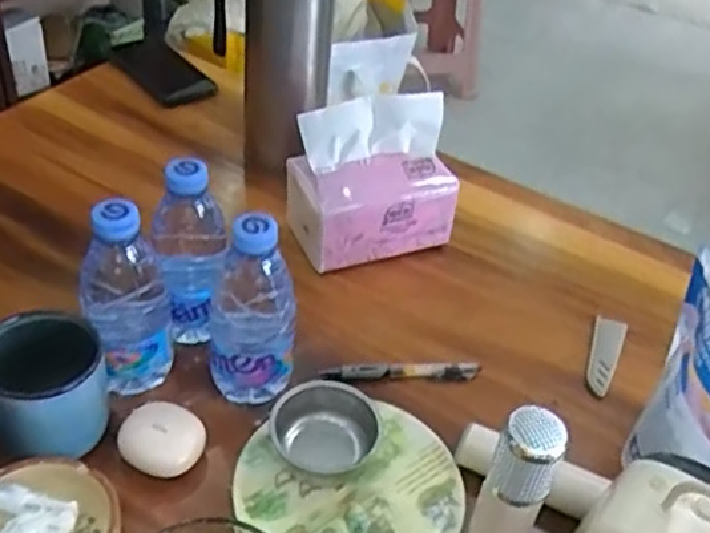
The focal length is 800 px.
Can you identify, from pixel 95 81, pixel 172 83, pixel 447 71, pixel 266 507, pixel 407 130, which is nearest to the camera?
pixel 266 507

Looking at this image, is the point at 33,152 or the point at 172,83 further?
the point at 172,83

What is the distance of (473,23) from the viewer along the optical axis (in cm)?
242.4

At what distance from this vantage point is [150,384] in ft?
2.111

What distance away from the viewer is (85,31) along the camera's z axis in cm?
227.9

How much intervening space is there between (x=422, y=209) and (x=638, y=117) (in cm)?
200.1

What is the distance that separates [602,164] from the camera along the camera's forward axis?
2464 millimetres

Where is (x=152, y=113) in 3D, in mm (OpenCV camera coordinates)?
(-248, -187, 982)

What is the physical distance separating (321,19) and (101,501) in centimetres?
49.4

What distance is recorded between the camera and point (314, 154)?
73.4 centimetres

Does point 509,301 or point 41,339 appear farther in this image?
point 509,301

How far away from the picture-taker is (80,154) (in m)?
0.917

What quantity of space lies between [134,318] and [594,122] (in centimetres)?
219.2

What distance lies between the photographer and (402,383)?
681 mm

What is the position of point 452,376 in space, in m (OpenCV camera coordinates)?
(0.084, 0.095, 0.687)

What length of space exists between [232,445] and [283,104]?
1.272 feet

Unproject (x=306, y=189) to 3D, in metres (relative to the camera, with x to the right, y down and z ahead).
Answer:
(-0.045, -0.072, 0.750)

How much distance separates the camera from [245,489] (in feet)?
1.902

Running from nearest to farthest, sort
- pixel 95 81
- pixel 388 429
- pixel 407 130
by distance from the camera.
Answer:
1. pixel 388 429
2. pixel 407 130
3. pixel 95 81

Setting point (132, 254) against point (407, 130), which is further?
point (407, 130)

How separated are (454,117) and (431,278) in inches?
72.76

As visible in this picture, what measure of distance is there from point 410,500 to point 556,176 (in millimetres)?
2022

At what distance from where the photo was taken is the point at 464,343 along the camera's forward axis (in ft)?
2.391
